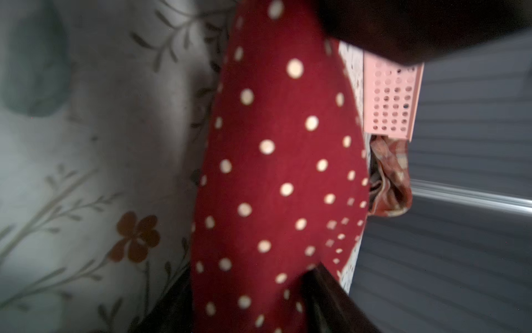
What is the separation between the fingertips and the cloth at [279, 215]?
~5.4 cm.
